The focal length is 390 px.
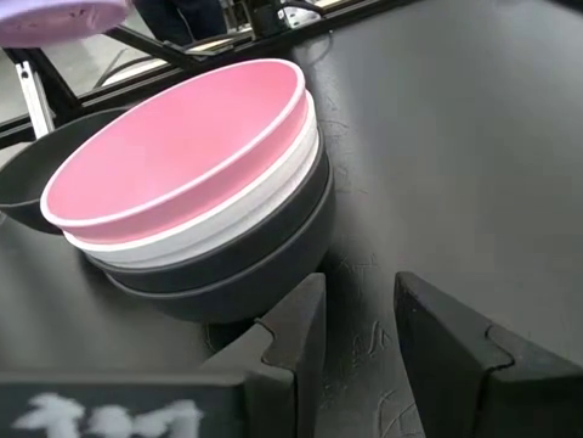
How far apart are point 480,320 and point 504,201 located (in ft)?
0.736

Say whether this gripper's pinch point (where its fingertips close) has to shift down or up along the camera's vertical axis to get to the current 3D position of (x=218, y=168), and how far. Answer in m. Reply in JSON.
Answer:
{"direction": "up", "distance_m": 0.039}

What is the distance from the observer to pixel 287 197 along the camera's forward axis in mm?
186

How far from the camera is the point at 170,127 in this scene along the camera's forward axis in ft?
0.911

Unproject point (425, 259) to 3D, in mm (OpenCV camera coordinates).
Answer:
(88, 27, 251)

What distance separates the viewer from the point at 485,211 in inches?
10.35

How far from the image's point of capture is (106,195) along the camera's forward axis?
0.248 meters

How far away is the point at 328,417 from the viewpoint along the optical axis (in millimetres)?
202

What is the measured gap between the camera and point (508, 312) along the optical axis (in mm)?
208

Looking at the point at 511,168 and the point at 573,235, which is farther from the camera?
the point at 511,168

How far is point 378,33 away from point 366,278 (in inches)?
16.94

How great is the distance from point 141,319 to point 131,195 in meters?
0.096

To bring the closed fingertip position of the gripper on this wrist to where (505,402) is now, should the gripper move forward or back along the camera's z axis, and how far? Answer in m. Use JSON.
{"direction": "back", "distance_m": 0.057}

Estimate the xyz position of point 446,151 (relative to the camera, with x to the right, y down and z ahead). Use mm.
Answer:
(131, -57, 321)

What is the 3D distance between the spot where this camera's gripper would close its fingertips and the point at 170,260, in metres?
0.099

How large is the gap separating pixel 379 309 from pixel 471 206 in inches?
4.07

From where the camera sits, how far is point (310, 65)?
0.544 metres

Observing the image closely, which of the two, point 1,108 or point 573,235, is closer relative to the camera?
point 573,235

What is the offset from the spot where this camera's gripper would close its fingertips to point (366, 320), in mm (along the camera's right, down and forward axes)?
(26, 43, 127)

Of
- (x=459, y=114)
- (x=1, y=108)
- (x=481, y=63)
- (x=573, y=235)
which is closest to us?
(x=573, y=235)

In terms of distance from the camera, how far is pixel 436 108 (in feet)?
1.210

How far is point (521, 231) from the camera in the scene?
24.1cm

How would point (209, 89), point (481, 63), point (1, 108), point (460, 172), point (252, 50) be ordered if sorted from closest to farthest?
point (209, 89) < point (460, 172) < point (481, 63) < point (252, 50) < point (1, 108)

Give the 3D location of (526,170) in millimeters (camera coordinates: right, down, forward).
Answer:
(174, -36, 276)

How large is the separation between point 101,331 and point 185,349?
81 millimetres
